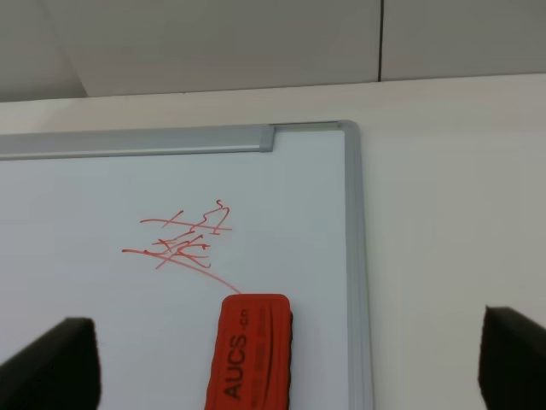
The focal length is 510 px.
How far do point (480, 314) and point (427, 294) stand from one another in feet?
0.138

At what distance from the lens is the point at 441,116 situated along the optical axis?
594mm

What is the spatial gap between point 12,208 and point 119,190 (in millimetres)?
120

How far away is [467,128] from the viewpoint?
57.1 cm

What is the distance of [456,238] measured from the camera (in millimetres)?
463

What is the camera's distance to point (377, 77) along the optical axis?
675 mm

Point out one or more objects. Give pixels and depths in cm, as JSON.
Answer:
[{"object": "red eraser", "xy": [249, 350], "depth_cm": 38.3}]

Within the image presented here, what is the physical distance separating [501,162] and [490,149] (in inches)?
0.92

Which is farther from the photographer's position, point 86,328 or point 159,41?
point 159,41

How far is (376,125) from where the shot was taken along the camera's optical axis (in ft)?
1.967

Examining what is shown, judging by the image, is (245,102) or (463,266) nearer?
(463,266)

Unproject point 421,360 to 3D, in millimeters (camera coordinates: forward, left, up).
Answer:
(386, -112, -113)

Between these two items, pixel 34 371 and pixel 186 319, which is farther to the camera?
pixel 186 319

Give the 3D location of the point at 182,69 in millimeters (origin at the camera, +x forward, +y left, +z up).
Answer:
(693, 120, 186)

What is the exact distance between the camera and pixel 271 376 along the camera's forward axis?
36.6 cm

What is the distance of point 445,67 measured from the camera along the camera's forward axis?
65.6cm

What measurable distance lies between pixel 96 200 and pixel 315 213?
0.793 feet

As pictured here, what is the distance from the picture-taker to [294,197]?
20.59 inches
